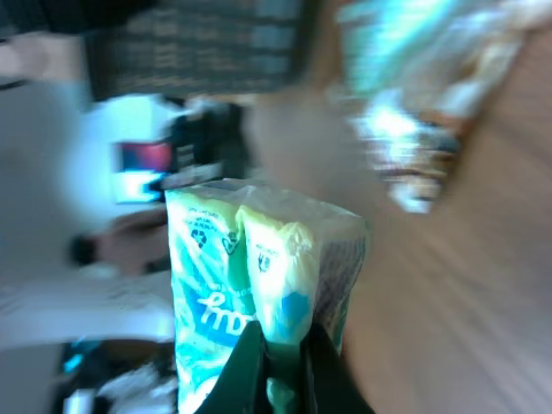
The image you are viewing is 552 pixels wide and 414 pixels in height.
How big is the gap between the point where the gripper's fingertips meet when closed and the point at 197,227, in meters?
0.040

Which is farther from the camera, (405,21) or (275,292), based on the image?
(405,21)

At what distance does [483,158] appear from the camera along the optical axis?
0.748ft

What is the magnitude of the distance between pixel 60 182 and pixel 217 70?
304.7 cm

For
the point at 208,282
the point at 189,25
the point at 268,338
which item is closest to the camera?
the point at 268,338

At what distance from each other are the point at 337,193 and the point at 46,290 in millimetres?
314

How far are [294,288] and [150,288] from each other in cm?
35.3

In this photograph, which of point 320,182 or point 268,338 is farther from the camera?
point 320,182

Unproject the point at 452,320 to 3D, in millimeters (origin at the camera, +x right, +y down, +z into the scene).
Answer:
(122, 78, 249)

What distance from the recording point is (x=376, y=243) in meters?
0.347

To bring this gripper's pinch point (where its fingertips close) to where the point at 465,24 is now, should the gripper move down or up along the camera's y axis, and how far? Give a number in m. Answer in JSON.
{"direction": "up", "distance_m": 0.130}

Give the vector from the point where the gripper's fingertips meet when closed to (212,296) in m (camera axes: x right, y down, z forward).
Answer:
(-0.023, -0.010, 0.009)

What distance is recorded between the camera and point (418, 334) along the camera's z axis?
28.4 cm

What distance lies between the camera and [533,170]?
0.639 feet

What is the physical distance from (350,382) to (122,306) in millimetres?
373

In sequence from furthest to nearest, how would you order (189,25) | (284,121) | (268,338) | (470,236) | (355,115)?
(284,121) > (189,25) > (355,115) > (470,236) > (268,338)

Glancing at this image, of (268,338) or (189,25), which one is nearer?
(268,338)

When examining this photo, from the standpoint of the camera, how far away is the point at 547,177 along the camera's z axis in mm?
187

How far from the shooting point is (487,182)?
0.225 m

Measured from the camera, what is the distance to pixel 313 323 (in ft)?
0.299

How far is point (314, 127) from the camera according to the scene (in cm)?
50.7

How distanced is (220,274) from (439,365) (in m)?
0.228

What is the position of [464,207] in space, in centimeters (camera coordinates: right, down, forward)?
(12.7, 0.0, 24.3)

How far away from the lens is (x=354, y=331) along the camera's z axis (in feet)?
1.246

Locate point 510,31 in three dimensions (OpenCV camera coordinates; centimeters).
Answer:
(12.2, -9.2, 18.6)

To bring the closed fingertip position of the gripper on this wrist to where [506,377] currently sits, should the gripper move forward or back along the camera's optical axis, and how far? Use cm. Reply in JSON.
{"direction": "forward", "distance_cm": 11.2}

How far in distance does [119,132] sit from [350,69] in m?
3.296
